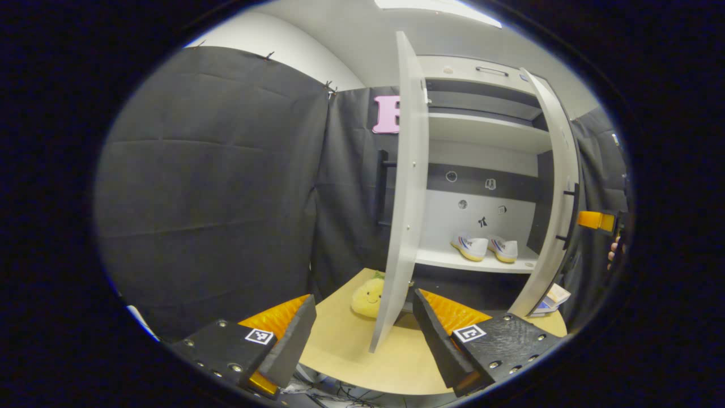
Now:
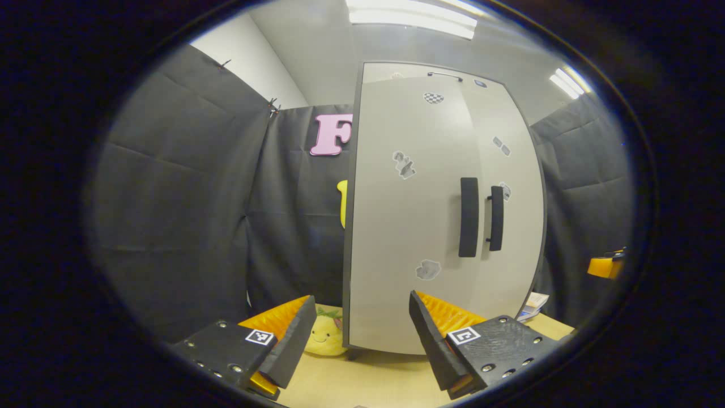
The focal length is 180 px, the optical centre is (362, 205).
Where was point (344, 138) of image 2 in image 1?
[401, 118]
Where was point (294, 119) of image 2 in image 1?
[353, 100]
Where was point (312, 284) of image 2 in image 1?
[370, 250]
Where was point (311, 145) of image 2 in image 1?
[373, 124]
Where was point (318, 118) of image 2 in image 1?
[376, 99]
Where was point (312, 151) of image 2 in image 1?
[375, 129]
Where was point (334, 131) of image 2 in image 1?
[393, 111]
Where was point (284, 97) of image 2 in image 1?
[339, 79]
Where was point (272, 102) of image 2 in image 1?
[327, 84]
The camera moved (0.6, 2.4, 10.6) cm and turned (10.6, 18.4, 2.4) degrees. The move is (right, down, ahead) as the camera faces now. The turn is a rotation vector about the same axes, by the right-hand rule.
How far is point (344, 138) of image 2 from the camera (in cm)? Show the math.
In image 1: (401, 118)
Lens distortion: too large to triangulate
Depth by eye ≈ 101.1 cm
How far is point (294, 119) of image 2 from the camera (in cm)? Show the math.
In image 1: (353, 100)
Lens distortion: too large to triangulate
Depth by eye ≈ 104.5 cm
